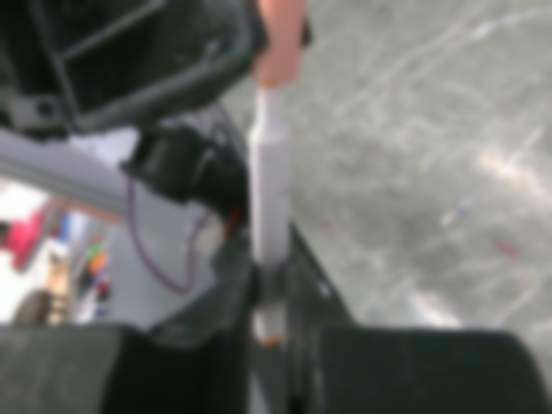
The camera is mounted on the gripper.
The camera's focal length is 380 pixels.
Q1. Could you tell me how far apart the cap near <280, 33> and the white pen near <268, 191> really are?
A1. 4.5 centimeters

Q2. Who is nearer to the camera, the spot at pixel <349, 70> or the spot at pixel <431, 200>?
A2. The spot at pixel <431, 200>

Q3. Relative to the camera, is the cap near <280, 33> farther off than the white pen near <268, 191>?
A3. No

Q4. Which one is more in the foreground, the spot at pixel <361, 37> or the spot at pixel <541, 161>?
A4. The spot at pixel <541, 161>

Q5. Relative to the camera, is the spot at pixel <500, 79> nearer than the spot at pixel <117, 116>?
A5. No

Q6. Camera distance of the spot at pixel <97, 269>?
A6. 78.0 centimeters

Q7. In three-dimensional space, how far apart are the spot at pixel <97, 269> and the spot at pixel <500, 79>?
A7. 76.6 centimeters

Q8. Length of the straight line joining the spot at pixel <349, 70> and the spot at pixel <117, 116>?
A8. 37.8 centimeters

